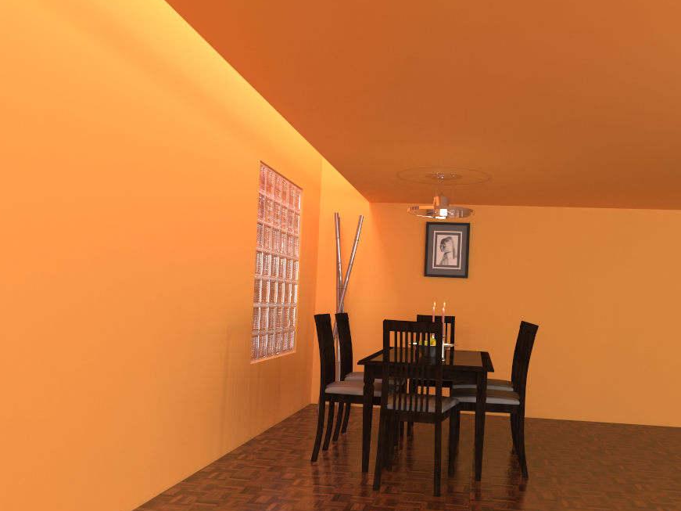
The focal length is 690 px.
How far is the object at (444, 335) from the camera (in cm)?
383.4
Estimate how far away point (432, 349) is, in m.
4.064
